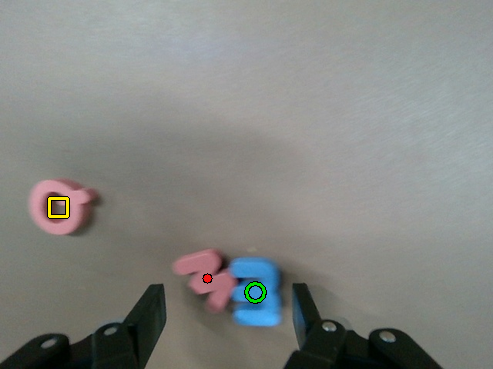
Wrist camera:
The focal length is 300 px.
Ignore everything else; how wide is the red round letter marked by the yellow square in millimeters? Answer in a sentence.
The red round letter marked by the yellow square is approximately 35 mm in width.
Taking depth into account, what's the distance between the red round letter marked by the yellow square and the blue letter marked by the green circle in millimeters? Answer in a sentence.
distance from the red round letter marked by the yellow square to the blue letter marked by the green circle is roughly 128 mm
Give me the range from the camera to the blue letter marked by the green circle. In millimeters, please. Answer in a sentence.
The blue letter marked by the green circle is at a depth of 157 mm.
